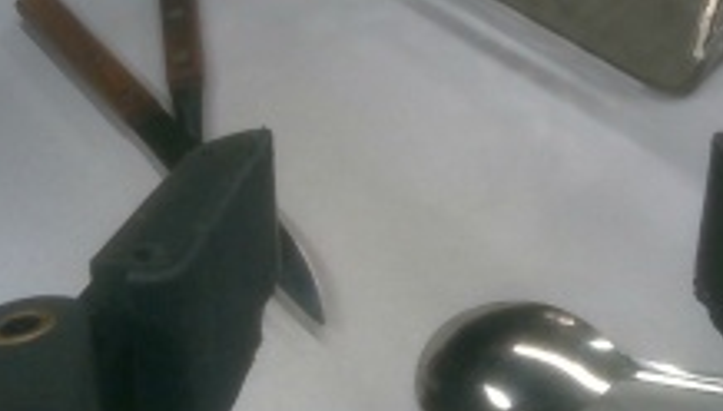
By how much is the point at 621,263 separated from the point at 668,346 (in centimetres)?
2.7

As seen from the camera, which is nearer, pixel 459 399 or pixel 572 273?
pixel 459 399

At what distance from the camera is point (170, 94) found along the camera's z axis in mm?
266

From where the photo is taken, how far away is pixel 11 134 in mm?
270

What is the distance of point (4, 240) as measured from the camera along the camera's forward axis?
0.24m

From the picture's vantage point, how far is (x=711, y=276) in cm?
9.7

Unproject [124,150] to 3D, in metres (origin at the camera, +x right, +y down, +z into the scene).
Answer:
(-0.082, -0.020, 0.258)

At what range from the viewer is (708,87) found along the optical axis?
24.3 centimetres

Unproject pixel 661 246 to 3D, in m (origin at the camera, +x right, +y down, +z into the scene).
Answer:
(0.089, 0.012, 0.209)

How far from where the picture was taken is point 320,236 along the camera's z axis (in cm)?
22.7

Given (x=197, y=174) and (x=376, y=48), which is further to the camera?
(x=376, y=48)

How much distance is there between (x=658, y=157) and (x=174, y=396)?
7.75 inches

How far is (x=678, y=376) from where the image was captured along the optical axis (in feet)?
0.61

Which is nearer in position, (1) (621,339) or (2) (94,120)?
(1) (621,339)

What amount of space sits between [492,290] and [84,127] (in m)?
0.16

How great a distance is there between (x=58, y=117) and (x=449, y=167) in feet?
0.48

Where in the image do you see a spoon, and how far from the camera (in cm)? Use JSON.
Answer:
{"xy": [519, 369], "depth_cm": 18.4}

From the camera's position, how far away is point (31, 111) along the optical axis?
27.5 cm
